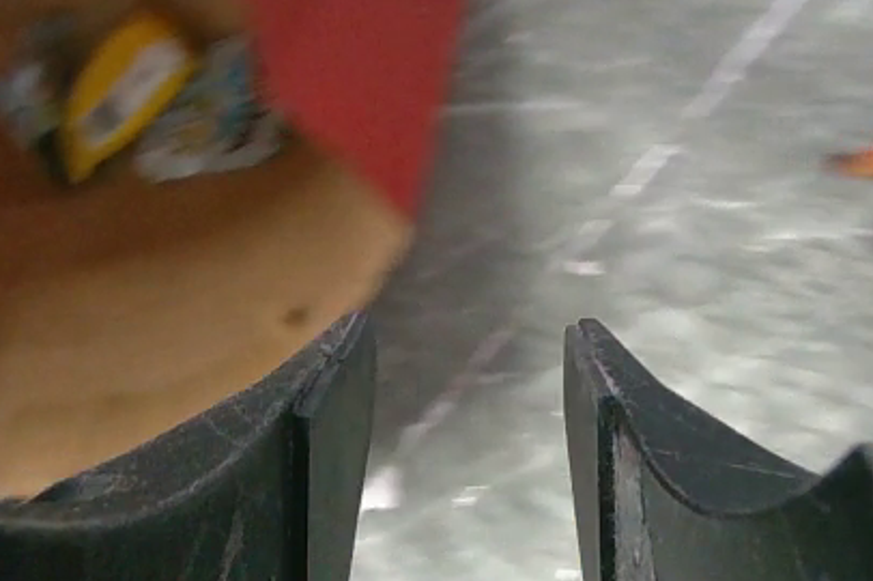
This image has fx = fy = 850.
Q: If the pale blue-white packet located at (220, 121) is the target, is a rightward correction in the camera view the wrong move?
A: yes
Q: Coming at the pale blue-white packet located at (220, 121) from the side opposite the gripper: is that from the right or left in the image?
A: left
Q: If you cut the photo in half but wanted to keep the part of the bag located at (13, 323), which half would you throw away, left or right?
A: right
